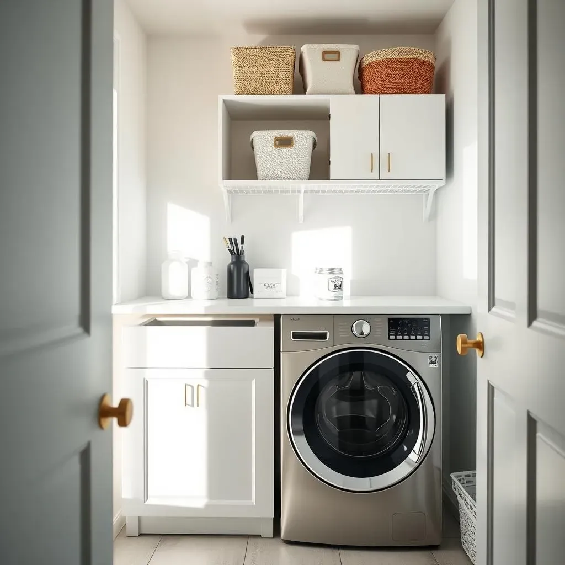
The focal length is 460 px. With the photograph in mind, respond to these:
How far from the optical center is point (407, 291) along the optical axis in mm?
2609

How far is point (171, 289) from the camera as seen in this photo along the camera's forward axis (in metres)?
2.42

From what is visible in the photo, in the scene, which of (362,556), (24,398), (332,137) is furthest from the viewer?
(332,137)

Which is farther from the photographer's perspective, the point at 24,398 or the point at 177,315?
the point at 177,315

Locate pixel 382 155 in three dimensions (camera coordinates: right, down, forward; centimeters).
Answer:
(50, -63, 229)

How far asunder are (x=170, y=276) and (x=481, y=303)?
1670 mm

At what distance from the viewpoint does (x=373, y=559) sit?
6.21ft

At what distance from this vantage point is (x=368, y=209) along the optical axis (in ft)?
8.57

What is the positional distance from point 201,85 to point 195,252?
0.94 metres

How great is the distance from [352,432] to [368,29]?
2.09 meters

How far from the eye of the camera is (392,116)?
7.52 feet

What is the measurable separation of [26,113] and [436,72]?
2.50 m

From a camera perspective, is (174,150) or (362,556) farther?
(174,150)

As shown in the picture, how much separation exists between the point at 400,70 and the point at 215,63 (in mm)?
1023

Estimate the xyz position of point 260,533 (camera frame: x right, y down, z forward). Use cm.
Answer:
(-10, 111, 204)

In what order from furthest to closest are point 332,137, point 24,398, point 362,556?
point 332,137, point 362,556, point 24,398

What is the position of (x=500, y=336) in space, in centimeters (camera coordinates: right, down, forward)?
(48, 12, 101)

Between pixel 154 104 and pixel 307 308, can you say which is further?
pixel 154 104

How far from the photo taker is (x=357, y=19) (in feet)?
7.88

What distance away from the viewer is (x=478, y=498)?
114cm

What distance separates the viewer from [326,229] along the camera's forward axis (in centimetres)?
262

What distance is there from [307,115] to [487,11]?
1506mm

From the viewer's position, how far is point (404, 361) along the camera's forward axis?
1.93 meters
